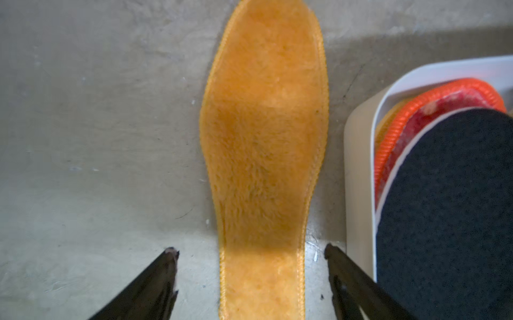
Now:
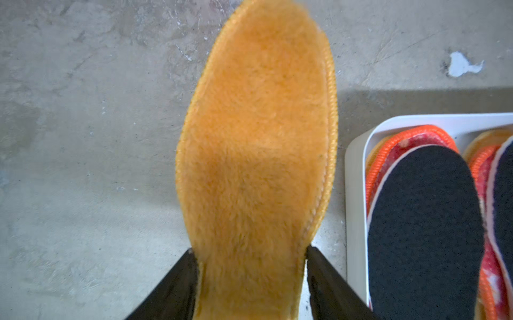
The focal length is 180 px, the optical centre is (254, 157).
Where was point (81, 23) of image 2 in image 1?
out of view
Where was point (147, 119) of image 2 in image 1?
[100, 71]
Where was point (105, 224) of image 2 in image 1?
[61, 215]
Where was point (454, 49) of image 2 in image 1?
out of view
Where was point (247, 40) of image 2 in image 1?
moved
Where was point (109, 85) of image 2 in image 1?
[39, 20]
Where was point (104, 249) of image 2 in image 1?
[64, 246]
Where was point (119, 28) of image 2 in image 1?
out of view
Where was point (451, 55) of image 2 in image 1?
out of view
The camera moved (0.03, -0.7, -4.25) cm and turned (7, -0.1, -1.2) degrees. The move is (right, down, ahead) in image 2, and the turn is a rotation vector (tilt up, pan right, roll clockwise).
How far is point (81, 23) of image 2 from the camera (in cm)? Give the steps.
Same point in image 1: out of view, so can't triangulate
Depth ≈ 16.3 cm
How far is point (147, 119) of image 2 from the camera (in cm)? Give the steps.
Same point in image 1: (100, 71)
Lens distortion: small, but non-square pixels can throw off triangulation
Depth ≈ 16.1 cm
